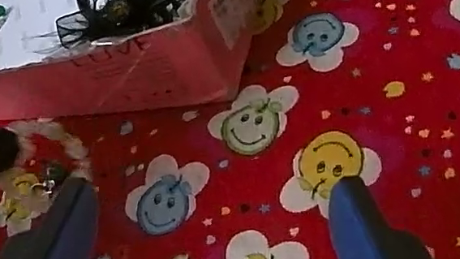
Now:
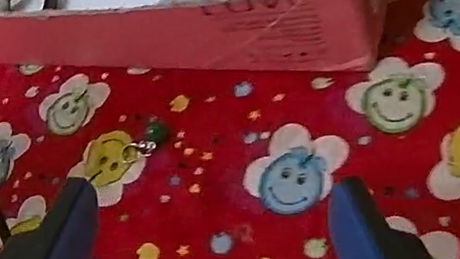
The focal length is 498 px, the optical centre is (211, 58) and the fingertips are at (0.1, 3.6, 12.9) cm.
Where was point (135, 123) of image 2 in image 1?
[41, 166]
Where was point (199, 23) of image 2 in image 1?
[74, 74]
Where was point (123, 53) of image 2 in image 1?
[28, 105]
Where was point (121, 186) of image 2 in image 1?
[29, 221]
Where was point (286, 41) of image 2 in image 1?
[149, 81]
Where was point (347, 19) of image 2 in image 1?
[196, 57]
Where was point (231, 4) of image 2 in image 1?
[93, 55]
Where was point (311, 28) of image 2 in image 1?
[164, 68]
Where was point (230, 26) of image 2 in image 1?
[98, 74]
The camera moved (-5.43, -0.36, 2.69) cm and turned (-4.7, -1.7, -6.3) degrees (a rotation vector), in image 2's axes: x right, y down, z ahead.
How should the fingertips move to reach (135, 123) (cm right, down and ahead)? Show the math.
Match in image 1: (41, 166)
Lens distortion: too large to triangulate
Depth by eye ≈ 23.8 cm
Right of the camera = (x − centre x) × depth / focal length = (135 − 211) × 23.8 / 498 = -3.6 cm
Down from the camera = (y − centre y) × depth / focal length = (123 − 58) × 23.8 / 498 = 3.1 cm
From the fingertips = (right, down, depth) − fingertips = (-3.6, 3.1, 23.8) − (0.1, 3.6, 12.9) = (-3.7, -0.5, 10.9) cm
Between the fingers? no
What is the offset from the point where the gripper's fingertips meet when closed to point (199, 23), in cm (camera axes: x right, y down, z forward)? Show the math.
Match in image 1: (74, 74)
Lens distortion: small
Without the rotation = (74, 74) rotated by (4.7, 1.7, 6.3) degrees = (91, 19)
Parallax in x = 91 − 199 = -108 px
Pixels from centre = 91 − 211 = -120 px
Depth = (focal length × move right − pixels from centre × move ahead) / parallax = (498 × (-5.43) − (-120) × 2.69) / (-108) = (-2704.14 − (-322.8)) / (-108) = -2381.34 / (-108) = 22.0 cm
Right of the camera = (x − centre x) × depth / focal length = (199 − 211) × 22.0 / 498 = -0.5 cm
Down from the camera = (y − centre y) × depth / focal length = (23 − 58) × 22.0 / 498 = -1.5 cm
From the fingertips = (right, down, depth) − fingertips = (-0.5, -1.5, 22.0) − (0.1, 3.6, 12.9) = (-0.6, -5.1, 9.1) cm
Between the fingers? no
